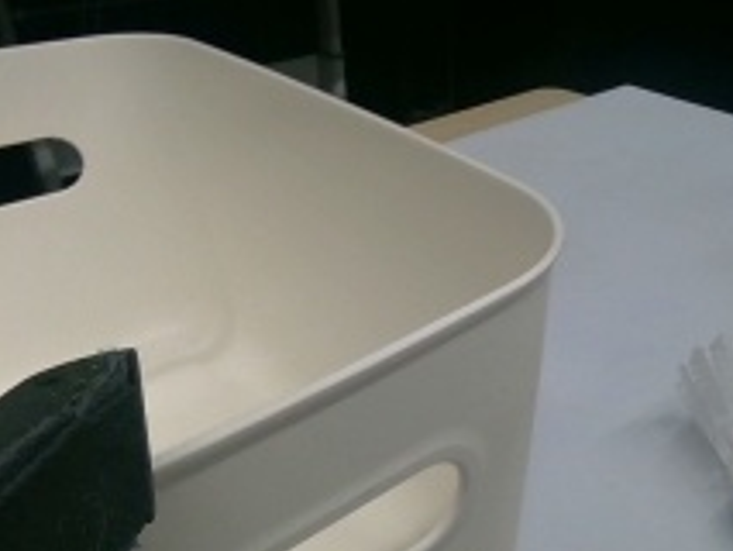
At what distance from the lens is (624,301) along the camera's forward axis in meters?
0.413

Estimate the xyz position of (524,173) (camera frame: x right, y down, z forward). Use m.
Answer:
(0.122, -0.077, 0.566)

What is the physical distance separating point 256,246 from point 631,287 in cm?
22.3

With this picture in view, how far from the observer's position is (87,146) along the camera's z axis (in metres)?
0.344

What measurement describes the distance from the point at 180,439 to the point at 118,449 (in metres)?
0.258

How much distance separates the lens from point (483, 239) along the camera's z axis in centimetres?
20.3

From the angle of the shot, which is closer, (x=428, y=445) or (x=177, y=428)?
(x=428, y=445)

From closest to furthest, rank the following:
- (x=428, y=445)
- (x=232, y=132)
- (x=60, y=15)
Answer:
(x=428, y=445) < (x=232, y=132) < (x=60, y=15)

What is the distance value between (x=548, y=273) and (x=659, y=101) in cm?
61.2

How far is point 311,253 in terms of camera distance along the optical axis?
11.56 inches

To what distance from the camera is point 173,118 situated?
34.6cm

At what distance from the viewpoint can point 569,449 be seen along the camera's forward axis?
0.315m

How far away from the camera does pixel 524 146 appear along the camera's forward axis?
0.613m

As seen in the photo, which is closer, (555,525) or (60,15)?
(555,525)

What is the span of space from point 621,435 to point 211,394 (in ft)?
0.615

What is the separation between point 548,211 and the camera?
6.82 inches

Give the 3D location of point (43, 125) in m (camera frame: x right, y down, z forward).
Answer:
(-0.134, -0.062, 0.333)

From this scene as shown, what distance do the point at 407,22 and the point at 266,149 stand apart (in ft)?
5.900

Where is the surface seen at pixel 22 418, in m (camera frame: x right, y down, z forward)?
(-0.031, 0.013, 0.071)

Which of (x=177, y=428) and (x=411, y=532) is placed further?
(x=177, y=428)

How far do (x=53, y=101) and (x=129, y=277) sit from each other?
0.084 metres

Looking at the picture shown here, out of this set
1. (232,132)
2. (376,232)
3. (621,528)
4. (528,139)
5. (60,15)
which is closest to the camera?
(376,232)

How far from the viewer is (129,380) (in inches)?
3.24
